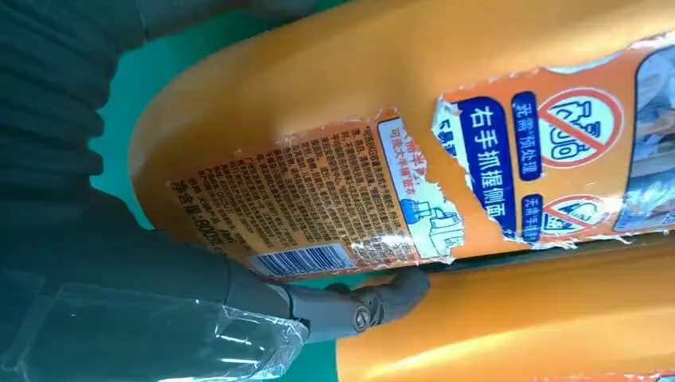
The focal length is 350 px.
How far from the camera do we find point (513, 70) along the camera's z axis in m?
0.07

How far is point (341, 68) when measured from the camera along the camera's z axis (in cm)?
8.0

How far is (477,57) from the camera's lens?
7.2 centimetres

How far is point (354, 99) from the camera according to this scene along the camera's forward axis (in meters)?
0.08

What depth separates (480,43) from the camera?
0.235ft

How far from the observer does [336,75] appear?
0.08m
